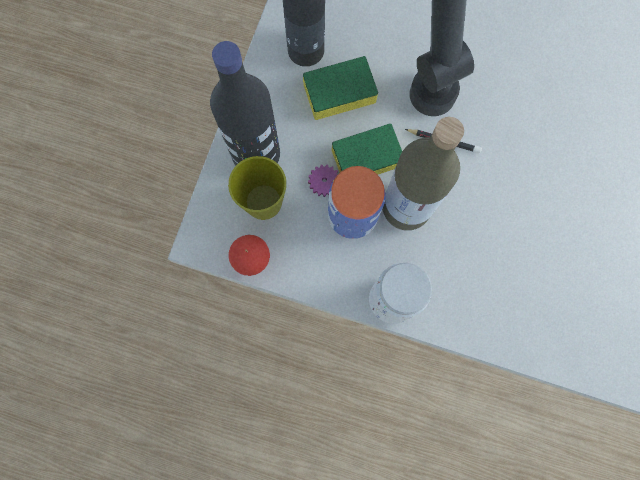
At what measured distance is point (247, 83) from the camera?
0.682 metres

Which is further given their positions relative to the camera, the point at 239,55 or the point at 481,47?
the point at 481,47

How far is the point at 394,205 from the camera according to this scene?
2.658 ft

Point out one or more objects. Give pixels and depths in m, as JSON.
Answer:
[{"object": "sponge", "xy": [340, 87], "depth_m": 0.902}]

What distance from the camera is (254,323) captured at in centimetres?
178.2

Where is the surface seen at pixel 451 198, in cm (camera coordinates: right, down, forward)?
(20.2, -6.4, 90.3)

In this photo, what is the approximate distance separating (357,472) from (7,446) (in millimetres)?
1020

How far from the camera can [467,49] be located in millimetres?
818

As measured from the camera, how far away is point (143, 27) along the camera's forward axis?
6.513ft

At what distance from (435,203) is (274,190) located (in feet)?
0.873

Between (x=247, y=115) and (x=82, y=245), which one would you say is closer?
(x=247, y=115)

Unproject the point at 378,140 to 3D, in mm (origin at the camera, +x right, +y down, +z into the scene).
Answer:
(88, -150, 887)

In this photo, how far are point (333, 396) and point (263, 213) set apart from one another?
105.0cm

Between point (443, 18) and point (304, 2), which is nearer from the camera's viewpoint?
point (443, 18)

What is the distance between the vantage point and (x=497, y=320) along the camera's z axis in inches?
34.05

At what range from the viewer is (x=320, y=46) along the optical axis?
909 millimetres

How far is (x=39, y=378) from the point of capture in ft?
5.733

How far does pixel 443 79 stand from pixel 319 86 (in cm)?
19.2
